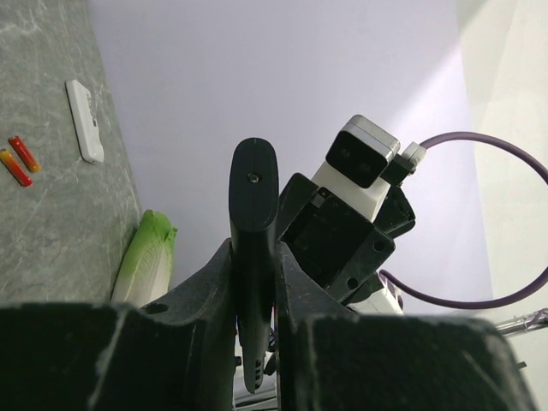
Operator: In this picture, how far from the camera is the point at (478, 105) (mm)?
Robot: Around 905 millimeters.
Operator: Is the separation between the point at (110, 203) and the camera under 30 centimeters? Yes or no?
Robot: No.
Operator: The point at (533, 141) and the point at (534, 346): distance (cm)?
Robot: Around 58.7 centimeters.
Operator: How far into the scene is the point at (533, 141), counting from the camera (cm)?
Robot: Around 94.1 centimeters.
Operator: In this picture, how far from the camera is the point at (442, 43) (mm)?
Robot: Around 837 millimeters.
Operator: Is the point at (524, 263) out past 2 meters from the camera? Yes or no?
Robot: No.
